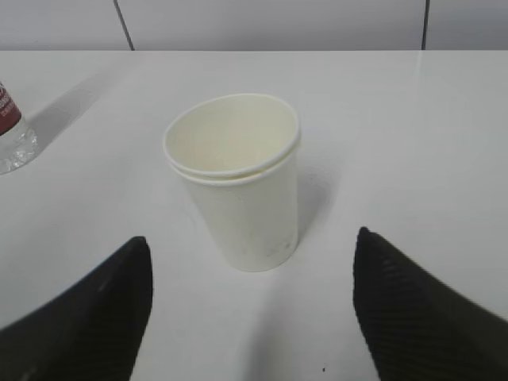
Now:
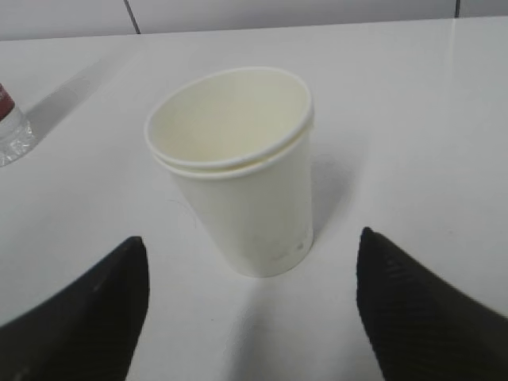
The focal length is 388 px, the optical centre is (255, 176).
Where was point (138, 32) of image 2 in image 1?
[132, 48]
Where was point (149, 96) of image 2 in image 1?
[147, 110]
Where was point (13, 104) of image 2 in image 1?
[20, 115]
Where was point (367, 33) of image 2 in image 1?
[346, 59]
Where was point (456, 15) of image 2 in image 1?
[423, 47]
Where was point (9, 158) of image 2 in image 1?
[16, 164]
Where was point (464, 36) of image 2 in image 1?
[431, 66]
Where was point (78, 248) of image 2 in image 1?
[88, 247]
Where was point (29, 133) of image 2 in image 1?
[34, 142]
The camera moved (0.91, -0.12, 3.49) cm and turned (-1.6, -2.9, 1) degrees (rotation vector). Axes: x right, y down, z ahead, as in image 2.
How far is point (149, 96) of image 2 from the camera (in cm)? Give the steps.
In image 1: (147, 110)
Lens distortion: small
Without the rotation = (147, 110) rotated by (1.6, 2.9, -1) degrees = (166, 101)
Disparity in x = 166 - 149 = 17 px
Pixels from centre = 166 - 255 = -89 px
Depth = (focal length * move right - pixels from centre * move ahead) / disparity = (388 * 0.91 - (-89) * 3.49) / 17 = (353.08 - (-310.61)) / 17 = 663.69 / 17 = 39.0 cm
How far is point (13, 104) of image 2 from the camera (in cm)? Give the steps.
In image 1: (20, 115)
Lens distortion: small
Without the rotation = (20, 115) rotated by (1.6, 2.9, -1) degrees = (44, 110)
Disparity in x = 44 - 13 = 31 px
Pixels from centre = 44 - 255 = -211 px
Depth = (focal length * move right - pixels from centre * move ahead) / disparity = (388 * 0.91 - (-211) * 3.49) / 31 = (353.08 - (-736.39)) / 31 = 1089.47 / 31 = 35.1 cm
